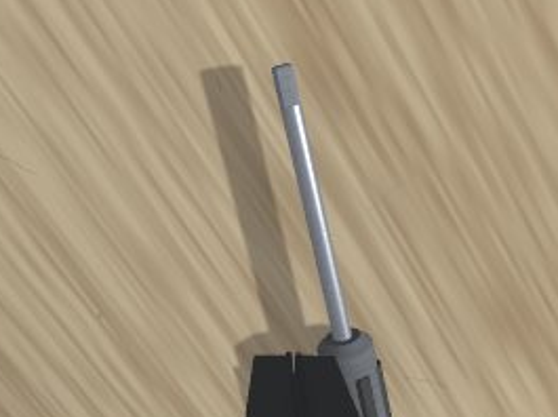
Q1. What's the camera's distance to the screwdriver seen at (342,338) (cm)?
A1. 20.2

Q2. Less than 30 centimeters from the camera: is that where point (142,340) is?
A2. Yes.

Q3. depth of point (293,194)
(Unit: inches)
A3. 7.9

